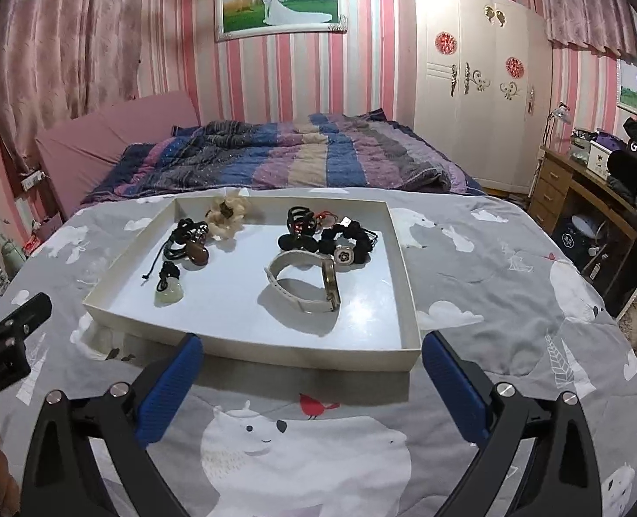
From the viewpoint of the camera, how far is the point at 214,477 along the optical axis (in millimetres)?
129

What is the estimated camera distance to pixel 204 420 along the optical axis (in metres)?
0.163

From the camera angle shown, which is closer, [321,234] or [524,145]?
[321,234]

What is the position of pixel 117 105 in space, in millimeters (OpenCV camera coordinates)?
(-1486, -1142, 1334)

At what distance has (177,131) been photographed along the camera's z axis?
203.9 cm

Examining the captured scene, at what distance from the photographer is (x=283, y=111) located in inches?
99.39

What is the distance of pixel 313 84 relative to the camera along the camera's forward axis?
234.1 centimetres

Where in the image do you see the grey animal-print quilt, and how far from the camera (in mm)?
(485, 273), 292 mm

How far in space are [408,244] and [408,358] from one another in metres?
0.189

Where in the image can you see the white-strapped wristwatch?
(305,284)

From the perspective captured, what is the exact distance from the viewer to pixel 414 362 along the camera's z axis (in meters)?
0.192

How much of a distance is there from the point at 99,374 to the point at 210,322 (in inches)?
5.18

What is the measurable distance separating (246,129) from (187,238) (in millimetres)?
1588

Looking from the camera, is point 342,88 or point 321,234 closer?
point 321,234

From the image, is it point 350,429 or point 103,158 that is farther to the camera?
point 103,158

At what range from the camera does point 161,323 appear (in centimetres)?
23.3

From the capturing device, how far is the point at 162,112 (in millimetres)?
1901

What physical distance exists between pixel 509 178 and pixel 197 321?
304.6 centimetres

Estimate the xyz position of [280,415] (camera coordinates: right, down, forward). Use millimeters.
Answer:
(-27, 116, 173)
